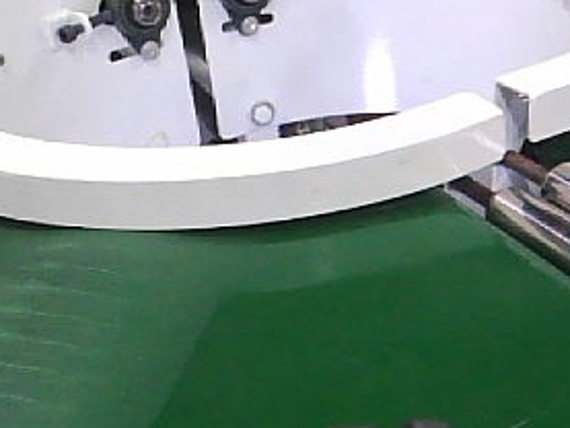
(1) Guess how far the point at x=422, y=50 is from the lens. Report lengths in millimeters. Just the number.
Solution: 1094
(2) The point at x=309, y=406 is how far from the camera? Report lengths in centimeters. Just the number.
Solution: 44.3
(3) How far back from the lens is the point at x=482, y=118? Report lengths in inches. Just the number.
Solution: 23.1
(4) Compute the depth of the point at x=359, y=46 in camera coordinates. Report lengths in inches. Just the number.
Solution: 43.9
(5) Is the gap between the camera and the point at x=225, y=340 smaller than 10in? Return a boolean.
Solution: false
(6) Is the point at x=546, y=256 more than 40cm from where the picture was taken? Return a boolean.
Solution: true
